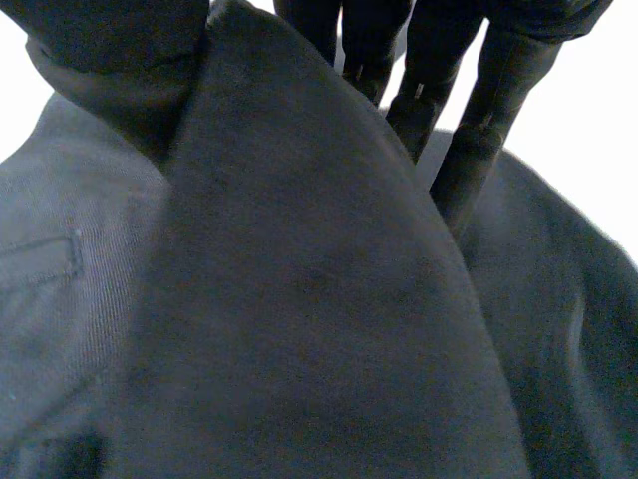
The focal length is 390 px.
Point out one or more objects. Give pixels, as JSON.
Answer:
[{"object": "stitched pocket slit", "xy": [40, 264]}]

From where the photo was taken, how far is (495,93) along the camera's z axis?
0.369ft

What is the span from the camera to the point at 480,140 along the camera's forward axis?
0.121m

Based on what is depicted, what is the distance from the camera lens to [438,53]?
0.390 ft

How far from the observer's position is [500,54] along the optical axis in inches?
4.09

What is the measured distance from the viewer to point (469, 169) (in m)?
0.125
